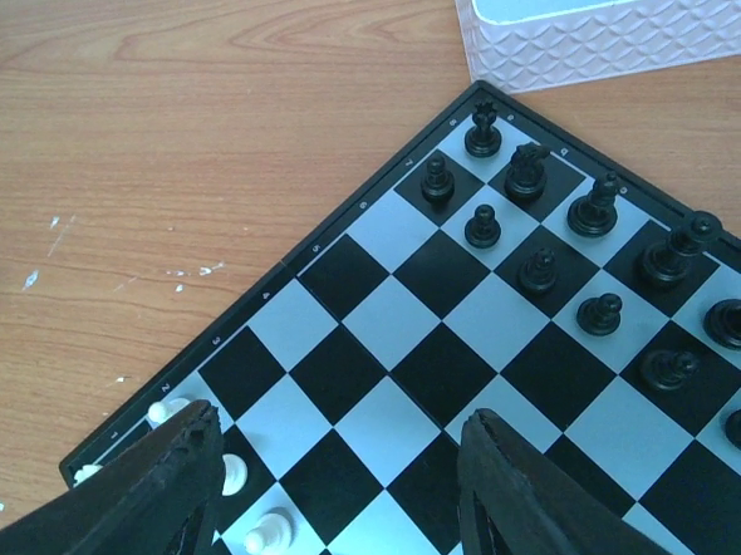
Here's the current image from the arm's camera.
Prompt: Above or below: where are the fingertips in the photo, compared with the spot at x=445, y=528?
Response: Above.

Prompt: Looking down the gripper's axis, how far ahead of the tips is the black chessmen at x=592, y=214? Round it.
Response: 0.12 m.

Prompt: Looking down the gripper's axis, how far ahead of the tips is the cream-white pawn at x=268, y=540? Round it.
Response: 0.05 m.

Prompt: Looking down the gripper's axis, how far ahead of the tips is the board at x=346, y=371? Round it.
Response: 0.10 m.

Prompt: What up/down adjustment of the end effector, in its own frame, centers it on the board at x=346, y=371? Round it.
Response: Down by 0.07 m.

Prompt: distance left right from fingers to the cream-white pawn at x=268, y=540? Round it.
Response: Left by 0.03 m.

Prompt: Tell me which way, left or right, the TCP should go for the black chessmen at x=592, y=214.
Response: Right.

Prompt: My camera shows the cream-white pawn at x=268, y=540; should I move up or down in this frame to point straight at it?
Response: Down.

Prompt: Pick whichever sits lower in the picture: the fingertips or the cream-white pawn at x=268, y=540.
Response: The cream-white pawn at x=268, y=540.

